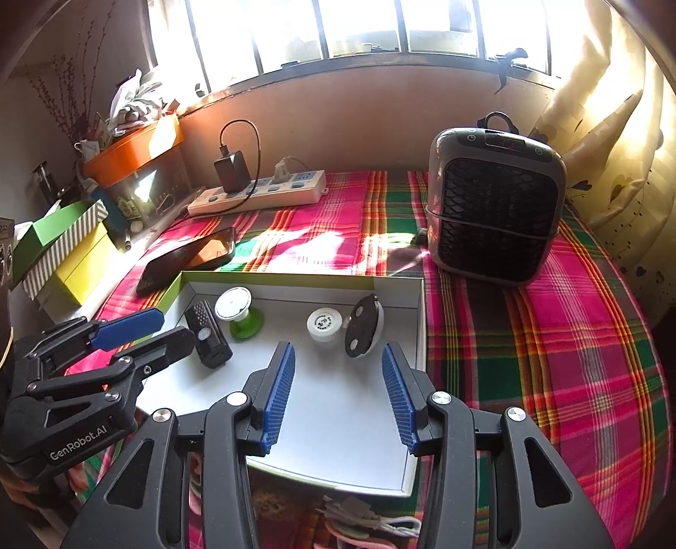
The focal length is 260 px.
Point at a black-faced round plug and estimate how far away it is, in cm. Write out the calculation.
Location: (363, 327)
Edge pixels: (353, 358), (375, 295)
Size in pixels = √((375 − 353)² + (358 − 295)²) = 67 px
Physical size ≈ 4.6 cm
Distance from the camera = focal length × physical size ÷ size in pixels = 260 × 4.6 ÷ 67 = 17.9 cm
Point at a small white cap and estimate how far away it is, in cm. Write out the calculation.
Location: (323, 325)
Edge pixels: (306, 325), (342, 325)
Size in pixels = 342 − 306 = 36 px
Physical size ≈ 2.6 cm
Distance from the camera = focal length × physical size ÷ size in pixels = 260 × 2.6 ÷ 36 = 18.8 cm
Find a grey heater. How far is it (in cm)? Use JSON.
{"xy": [494, 206], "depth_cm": 16.2}
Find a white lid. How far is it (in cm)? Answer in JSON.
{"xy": [238, 310], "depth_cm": 19.5}
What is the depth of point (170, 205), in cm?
50.2
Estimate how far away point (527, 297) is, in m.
0.20
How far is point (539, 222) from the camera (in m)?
0.15
